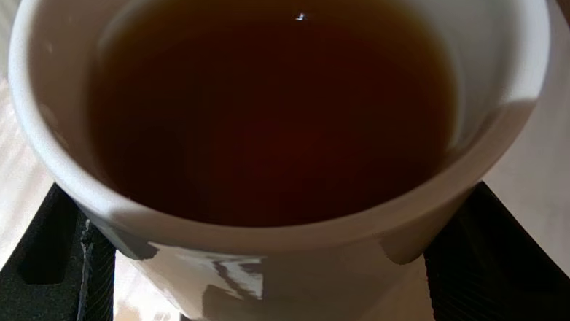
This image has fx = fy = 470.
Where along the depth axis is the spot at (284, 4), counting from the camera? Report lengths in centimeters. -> roughly 9.9cm
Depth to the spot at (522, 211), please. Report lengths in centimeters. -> roughly 20.4cm
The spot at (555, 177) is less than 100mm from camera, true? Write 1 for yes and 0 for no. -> 0
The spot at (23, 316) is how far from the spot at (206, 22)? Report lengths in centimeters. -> roughly 6.6cm
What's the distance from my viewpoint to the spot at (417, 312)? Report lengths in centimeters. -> roughly 18.4cm
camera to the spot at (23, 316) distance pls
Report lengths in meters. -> roughly 0.063m
